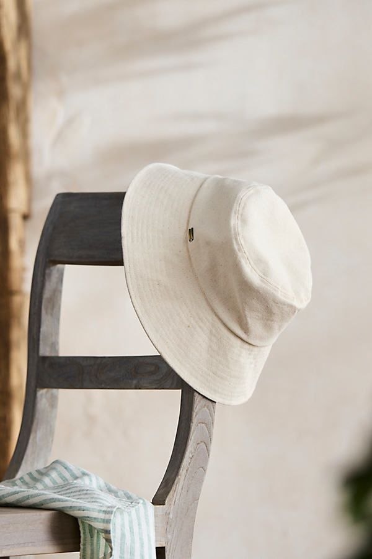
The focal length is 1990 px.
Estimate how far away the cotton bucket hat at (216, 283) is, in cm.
250.3
